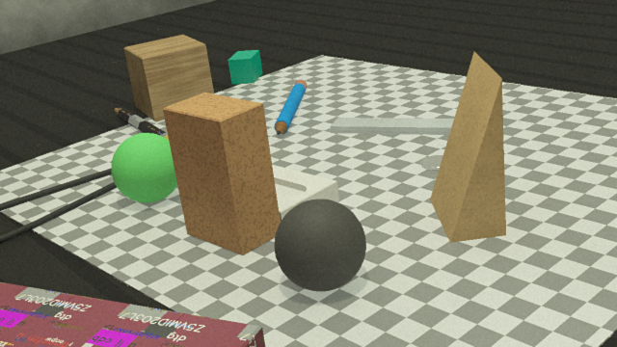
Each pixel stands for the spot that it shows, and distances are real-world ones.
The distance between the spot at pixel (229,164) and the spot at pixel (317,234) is 7 cm.
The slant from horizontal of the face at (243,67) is 90°.
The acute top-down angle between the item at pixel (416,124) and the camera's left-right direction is 20°.
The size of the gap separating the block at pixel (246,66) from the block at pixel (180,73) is 4 cm.
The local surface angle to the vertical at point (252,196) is 0°.
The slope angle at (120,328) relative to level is 0°.
